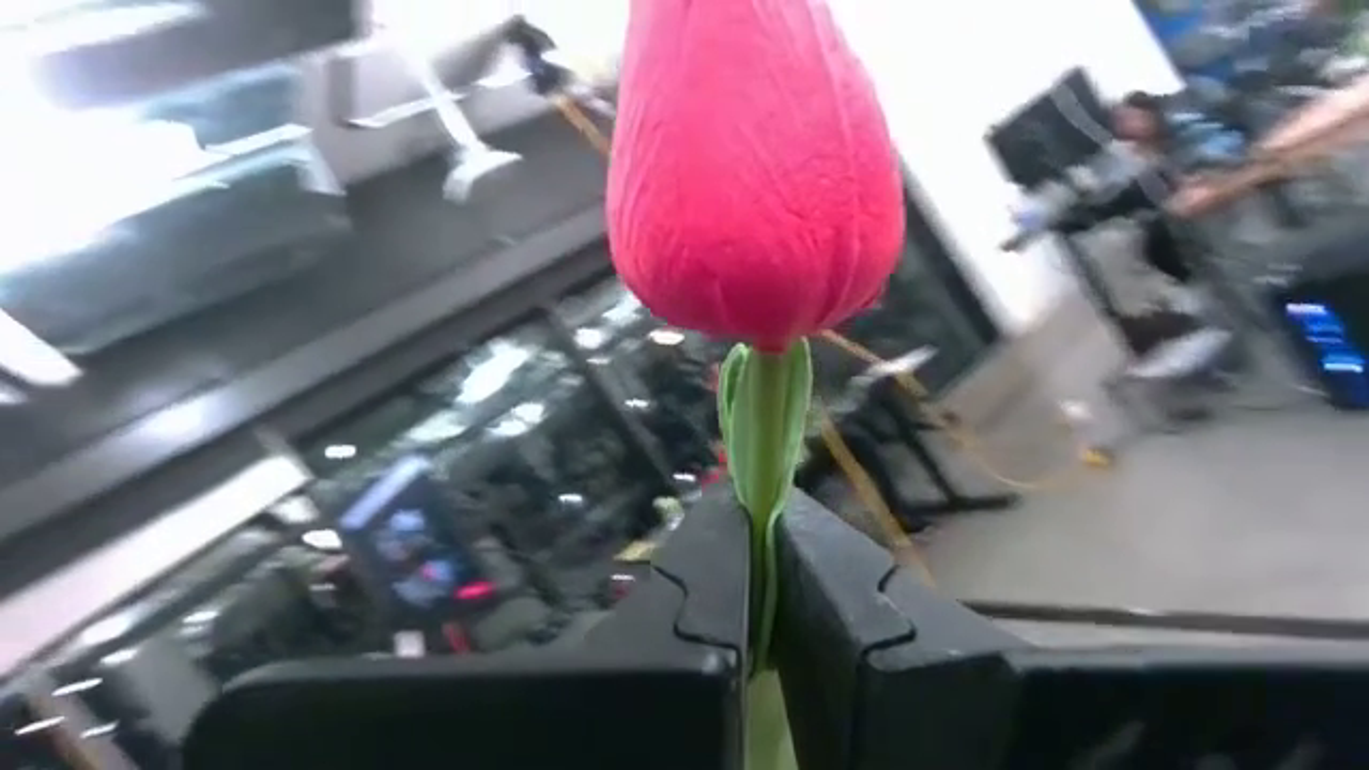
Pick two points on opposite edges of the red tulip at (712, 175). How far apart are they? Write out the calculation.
Real size ≈ 3.6 cm
Opposite edges: (610, 175), (899, 175)
Size in pixels = 899 − 610 = 289 px
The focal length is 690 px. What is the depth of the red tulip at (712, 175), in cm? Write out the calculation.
Distance from the camera = focal length × real size ÷ size in pixels = 690 × 3.6 ÷ 289 = 8.6 cm
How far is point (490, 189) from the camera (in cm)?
375.1
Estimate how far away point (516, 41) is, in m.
3.032
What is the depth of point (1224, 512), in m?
2.200
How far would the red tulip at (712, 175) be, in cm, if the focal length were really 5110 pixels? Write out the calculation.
Distance from the camera = focal length × real size ÷ size in pixels = 5110 × 3.6 ÷ 289 = 63.7 cm
